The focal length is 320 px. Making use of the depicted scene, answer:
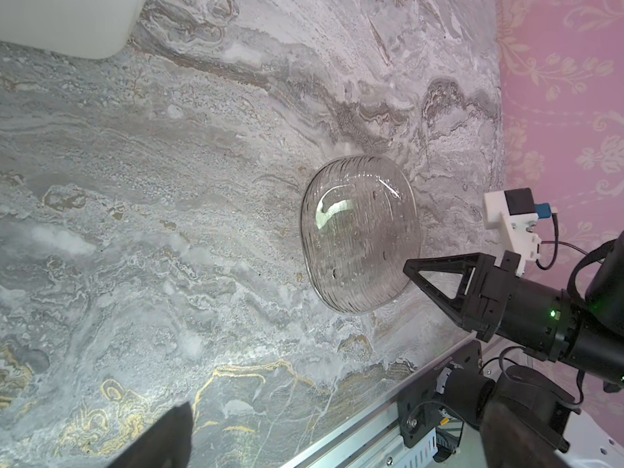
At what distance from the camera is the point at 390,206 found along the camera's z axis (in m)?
0.39

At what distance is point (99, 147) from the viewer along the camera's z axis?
236mm

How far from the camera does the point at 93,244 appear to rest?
9.18 inches

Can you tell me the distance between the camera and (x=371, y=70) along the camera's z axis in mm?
383

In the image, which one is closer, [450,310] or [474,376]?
[450,310]

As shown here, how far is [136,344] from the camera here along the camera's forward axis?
0.25 meters

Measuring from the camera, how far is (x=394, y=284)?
1.302ft

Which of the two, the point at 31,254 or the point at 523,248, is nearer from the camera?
the point at 31,254

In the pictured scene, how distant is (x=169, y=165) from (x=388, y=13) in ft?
1.06

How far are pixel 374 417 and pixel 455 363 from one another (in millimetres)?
160

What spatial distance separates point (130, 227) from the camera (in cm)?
24.6

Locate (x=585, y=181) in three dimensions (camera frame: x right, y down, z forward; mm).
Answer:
(486, -86, 534)

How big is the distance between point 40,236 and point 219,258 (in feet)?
0.37

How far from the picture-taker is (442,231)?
1.522ft

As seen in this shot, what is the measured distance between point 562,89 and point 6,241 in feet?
2.47

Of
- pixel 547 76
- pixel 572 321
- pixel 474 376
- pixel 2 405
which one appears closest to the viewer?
pixel 2 405

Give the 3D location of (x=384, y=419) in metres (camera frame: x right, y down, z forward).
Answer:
(0.091, 0.216, 0.393)

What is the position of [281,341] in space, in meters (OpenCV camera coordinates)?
(-0.028, 0.097, 0.314)

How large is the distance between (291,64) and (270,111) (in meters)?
0.05

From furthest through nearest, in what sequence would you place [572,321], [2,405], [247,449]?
1. [247,449]
2. [572,321]
3. [2,405]

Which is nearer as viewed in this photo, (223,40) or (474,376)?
(223,40)

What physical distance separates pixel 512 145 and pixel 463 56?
207 millimetres

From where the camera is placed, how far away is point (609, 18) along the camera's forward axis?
48.2 cm
